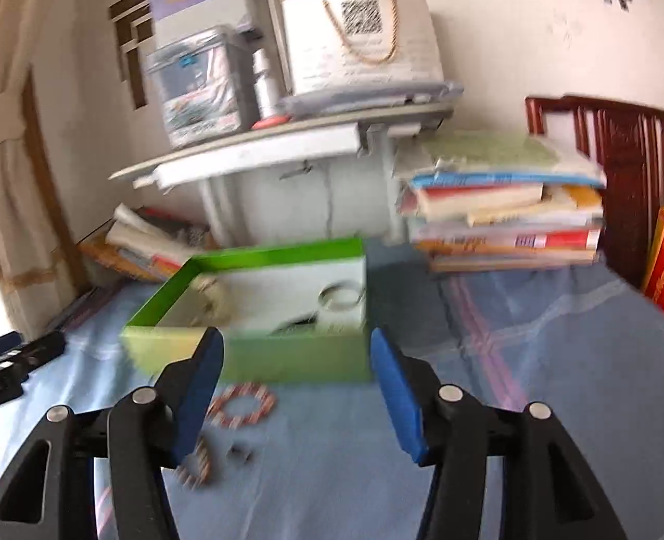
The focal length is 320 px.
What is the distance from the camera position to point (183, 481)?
0.21 meters

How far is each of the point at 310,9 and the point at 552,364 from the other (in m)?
0.57

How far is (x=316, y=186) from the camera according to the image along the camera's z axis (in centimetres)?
63.3

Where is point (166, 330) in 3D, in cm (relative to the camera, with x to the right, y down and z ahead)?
(-22.2, 8.5, 38.9)

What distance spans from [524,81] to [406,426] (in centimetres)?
71.7

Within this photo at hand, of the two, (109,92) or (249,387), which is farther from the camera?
(109,92)

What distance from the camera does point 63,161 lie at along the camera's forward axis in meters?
0.47

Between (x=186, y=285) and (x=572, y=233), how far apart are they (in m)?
0.59

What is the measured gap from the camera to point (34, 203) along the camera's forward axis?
15.18 inches

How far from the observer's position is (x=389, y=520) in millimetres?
176

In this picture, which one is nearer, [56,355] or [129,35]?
[56,355]

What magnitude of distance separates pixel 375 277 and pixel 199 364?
0.40 metres

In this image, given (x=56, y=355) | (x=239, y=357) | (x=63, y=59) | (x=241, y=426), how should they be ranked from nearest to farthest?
1. (x=56, y=355)
2. (x=241, y=426)
3. (x=239, y=357)
4. (x=63, y=59)

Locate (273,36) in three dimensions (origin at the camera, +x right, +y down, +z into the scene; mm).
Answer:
(-98, -434, 476)

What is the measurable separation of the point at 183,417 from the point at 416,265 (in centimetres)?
44.9

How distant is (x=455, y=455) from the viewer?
0.06 m

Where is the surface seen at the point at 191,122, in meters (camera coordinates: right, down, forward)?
(-0.220, -0.234, 0.436)

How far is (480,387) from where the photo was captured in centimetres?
27.1

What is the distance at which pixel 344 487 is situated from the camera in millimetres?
208

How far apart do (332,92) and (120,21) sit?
60.9 cm

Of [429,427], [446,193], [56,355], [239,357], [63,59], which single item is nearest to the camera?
[429,427]

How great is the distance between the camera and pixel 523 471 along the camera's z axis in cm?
5.2

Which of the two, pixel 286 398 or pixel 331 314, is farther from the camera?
pixel 331 314
